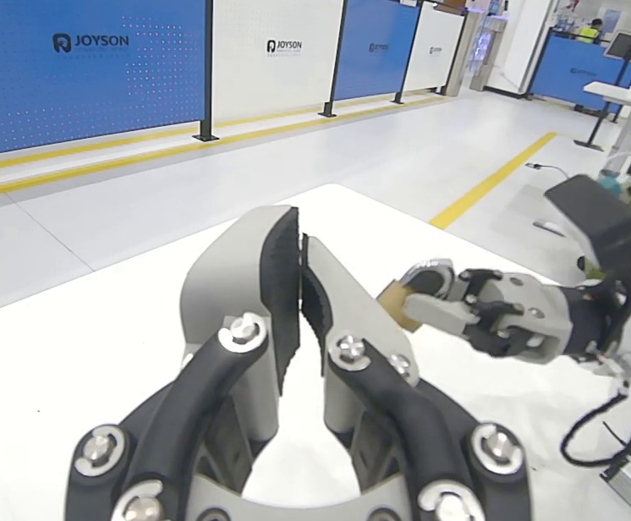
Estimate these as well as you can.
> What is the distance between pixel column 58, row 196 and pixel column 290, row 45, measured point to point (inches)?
82.1 in
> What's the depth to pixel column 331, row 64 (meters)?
3.519 m
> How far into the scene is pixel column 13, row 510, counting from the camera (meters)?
0.302 m
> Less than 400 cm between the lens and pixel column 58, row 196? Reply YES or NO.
YES
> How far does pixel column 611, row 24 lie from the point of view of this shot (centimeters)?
509.4 cm
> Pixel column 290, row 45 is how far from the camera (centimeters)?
303.8 cm
